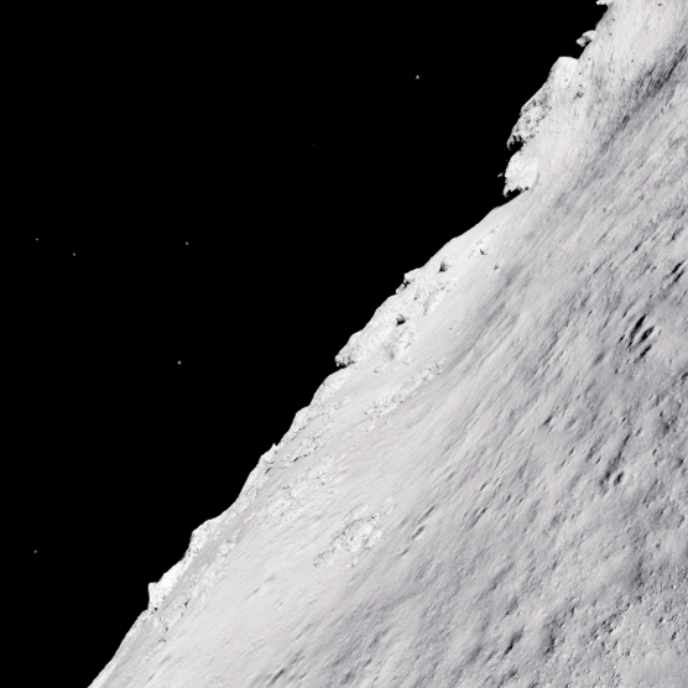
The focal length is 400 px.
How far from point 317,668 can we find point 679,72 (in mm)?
63512

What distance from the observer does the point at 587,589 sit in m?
7.87

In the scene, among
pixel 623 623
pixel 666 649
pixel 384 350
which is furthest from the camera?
pixel 384 350

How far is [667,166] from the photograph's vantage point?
1153 inches

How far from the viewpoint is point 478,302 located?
56091mm

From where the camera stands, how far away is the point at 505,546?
11.2m

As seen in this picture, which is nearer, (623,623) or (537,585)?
(623,623)

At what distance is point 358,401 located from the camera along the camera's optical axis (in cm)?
5014

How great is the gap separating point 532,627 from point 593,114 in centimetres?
9401

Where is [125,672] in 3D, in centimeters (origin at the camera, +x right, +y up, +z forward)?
(-1559, -2355, 2755)

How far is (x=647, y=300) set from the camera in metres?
15.2

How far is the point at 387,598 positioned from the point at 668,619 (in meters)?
10.2

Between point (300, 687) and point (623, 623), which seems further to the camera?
point (300, 687)

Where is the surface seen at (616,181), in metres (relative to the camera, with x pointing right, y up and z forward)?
(26.26, 15.53, 38.27)

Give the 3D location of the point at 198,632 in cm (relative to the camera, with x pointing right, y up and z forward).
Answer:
(-913, -1825, 2430)

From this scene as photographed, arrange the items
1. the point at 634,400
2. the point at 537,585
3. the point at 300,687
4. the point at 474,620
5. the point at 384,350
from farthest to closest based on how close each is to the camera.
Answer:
the point at 384,350, the point at 300,687, the point at 634,400, the point at 474,620, the point at 537,585

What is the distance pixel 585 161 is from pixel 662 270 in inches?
2414

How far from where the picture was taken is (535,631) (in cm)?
808

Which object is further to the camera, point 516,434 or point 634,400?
point 516,434

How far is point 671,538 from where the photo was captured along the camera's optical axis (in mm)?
7205

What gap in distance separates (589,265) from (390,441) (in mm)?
17950

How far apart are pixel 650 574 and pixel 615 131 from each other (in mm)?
70437

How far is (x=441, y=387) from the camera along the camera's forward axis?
32.8 meters
